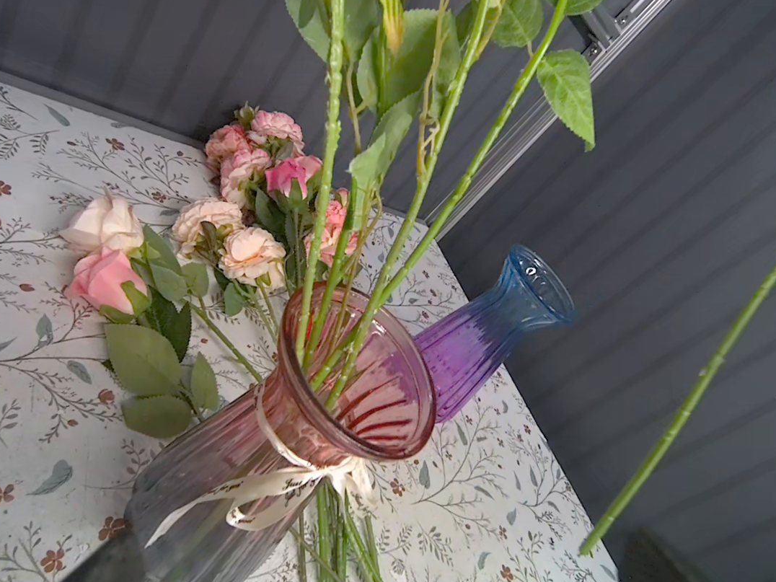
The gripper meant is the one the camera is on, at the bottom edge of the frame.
the stem seen at 205,324 lateral offset from jaws	left 17 centimeters
the stem seen at 205,324 forward separation from the fingertips along the approach axis	35 centimeters
